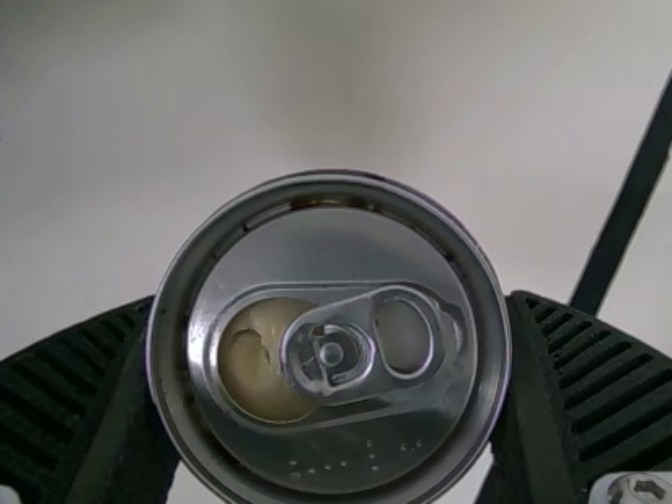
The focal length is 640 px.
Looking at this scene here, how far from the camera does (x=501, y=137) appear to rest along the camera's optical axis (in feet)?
1.176

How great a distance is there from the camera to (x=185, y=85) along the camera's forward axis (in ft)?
1.156

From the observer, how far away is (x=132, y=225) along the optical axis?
34.7 centimetres

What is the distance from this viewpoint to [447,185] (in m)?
0.355

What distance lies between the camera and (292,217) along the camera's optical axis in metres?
0.102

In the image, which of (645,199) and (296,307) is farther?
(645,199)

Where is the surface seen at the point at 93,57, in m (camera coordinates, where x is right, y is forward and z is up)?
(-0.128, 0.351, 0.103)

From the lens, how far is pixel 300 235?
0.102 meters

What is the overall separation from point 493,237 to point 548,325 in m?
0.259

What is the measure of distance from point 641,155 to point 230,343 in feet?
1.093

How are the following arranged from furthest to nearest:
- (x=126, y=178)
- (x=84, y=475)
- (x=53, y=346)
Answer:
(x=126, y=178) → (x=53, y=346) → (x=84, y=475)

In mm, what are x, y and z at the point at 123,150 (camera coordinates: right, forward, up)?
(-112, 349, 53)

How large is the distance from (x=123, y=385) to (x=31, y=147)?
293 mm

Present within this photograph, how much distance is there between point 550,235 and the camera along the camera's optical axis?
1.170 feet

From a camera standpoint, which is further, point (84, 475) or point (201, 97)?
point (201, 97)

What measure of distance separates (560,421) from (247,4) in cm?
32.6

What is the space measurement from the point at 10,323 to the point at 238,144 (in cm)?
15.0

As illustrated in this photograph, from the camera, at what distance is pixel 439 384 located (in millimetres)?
97

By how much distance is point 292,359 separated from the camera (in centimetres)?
9.5

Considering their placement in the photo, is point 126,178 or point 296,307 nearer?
point 296,307

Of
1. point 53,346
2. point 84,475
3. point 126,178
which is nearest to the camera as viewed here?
point 84,475

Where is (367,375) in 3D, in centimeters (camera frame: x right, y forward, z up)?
(0.5, 9.4, -1.8)

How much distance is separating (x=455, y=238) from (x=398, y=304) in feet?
0.045
